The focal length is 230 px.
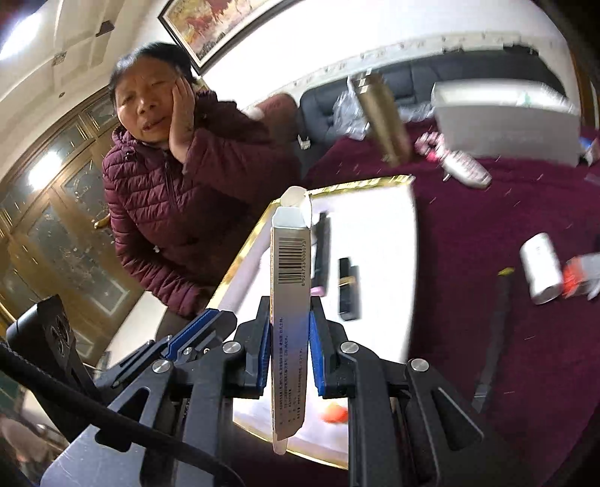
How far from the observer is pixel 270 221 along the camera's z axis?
37.5 centimetres

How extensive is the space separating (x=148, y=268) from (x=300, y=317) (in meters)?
0.545

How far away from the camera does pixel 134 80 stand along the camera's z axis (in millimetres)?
250

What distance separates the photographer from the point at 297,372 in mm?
100

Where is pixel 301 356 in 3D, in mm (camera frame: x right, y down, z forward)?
(6, 53, 101)

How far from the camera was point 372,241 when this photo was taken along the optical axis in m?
0.273

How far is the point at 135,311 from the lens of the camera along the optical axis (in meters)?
2.173

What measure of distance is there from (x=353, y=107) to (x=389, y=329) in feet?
1.535

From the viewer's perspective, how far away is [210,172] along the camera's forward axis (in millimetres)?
355

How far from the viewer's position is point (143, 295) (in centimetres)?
237.7

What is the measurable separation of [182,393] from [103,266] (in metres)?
2.924

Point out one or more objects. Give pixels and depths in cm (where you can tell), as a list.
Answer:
- long ointment carton (291, 300): 10.1 cm
- worktop (488, 232)

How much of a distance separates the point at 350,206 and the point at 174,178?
34.8cm

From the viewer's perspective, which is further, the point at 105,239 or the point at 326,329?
the point at 105,239

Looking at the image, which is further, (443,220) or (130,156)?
(130,156)

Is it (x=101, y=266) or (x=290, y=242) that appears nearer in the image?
(x=290, y=242)

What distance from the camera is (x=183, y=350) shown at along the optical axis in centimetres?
13.8

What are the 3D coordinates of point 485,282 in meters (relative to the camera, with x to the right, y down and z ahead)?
(0.190, 0.035, 0.160)
